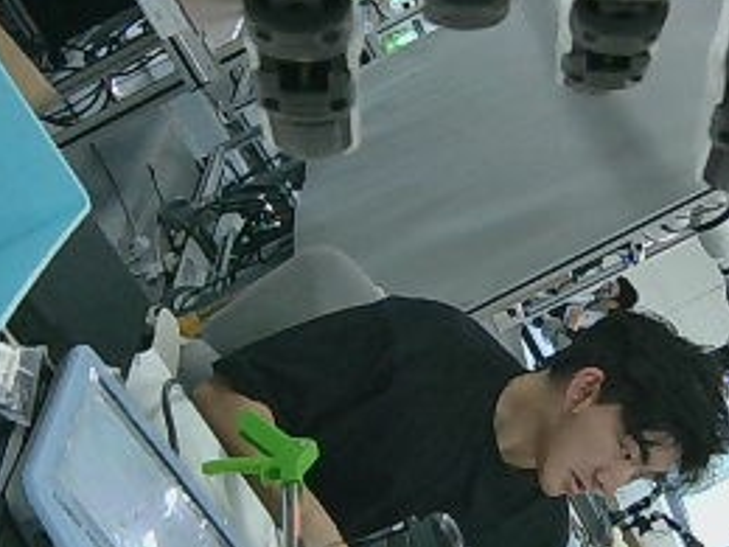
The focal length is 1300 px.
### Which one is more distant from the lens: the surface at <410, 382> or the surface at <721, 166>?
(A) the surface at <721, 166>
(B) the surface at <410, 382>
(B)

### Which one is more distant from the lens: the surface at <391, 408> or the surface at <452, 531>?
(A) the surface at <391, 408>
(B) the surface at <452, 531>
(A)

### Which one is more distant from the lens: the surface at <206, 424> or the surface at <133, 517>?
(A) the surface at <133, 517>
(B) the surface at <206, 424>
(B)

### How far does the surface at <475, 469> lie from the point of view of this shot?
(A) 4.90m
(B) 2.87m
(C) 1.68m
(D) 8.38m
(C)

